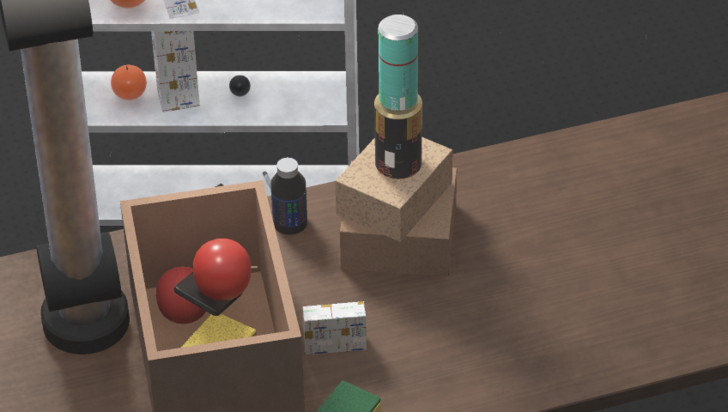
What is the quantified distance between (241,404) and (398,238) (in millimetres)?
351

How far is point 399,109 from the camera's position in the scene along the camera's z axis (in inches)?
122.31

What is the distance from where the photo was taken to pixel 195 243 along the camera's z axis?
320.0cm

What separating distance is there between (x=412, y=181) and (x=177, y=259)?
351mm

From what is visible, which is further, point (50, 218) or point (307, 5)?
point (307, 5)

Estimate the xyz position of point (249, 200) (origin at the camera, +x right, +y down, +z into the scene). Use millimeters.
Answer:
(-159, -8, 3163)

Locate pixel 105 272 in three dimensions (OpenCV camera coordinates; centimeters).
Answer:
(-35.1, 9.0, 308.8)

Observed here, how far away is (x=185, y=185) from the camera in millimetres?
4419

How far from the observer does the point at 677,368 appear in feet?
10.259

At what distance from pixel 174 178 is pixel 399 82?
4.683 ft

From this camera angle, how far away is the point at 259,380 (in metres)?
2.993

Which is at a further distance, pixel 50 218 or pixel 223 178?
pixel 223 178

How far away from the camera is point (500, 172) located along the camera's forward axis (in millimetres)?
3410

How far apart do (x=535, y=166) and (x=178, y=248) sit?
1.883ft

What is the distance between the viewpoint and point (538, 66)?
15.363ft

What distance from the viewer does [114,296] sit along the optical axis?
3.117m

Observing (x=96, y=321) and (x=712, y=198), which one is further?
(x=712, y=198)
